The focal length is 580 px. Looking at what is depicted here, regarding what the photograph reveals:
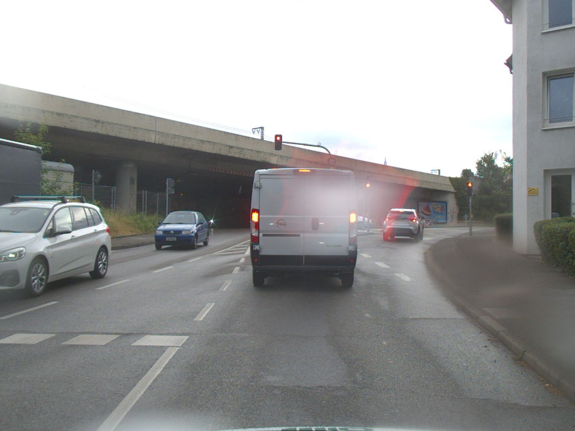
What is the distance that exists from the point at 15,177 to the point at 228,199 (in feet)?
205

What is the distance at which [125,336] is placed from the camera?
22.2ft

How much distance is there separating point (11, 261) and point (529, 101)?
14.4m

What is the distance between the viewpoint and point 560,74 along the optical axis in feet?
55.4

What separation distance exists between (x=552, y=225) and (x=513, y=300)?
195 inches

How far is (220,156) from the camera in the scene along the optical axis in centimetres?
4636

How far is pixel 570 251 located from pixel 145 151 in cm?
3497

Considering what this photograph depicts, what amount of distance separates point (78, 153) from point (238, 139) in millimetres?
12263

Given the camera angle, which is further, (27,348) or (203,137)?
(203,137)

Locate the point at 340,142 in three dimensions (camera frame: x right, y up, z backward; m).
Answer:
(3.77, 4.95, -40.85)

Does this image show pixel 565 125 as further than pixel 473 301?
Yes

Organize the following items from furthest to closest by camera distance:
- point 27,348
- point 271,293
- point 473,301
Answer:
point 271,293
point 473,301
point 27,348

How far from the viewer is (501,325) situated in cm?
709

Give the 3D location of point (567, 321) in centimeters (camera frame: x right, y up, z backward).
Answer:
(347, -126, -712)

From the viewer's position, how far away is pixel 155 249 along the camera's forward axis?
22.2m

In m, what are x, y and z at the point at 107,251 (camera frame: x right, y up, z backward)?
(-3.99, -0.77, -12.99)

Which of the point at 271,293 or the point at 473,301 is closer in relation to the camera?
the point at 473,301

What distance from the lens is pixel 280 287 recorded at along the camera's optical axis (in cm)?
1094

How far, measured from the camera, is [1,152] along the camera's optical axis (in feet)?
50.8

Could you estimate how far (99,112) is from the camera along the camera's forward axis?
121 ft

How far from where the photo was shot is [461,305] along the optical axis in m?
9.09

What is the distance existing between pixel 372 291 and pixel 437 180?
212 ft

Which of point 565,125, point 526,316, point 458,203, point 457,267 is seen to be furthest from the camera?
point 458,203
